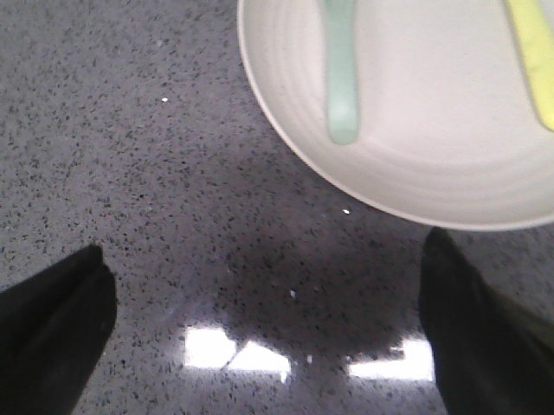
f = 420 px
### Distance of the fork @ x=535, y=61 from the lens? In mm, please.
I'd say 230 millimeters.

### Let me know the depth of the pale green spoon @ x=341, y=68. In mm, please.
It's 241 millimeters away.

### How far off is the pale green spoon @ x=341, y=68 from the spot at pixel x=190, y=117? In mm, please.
That's roughly 93 millimeters.

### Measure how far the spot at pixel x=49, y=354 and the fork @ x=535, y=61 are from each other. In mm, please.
Approximately 256 millimeters.

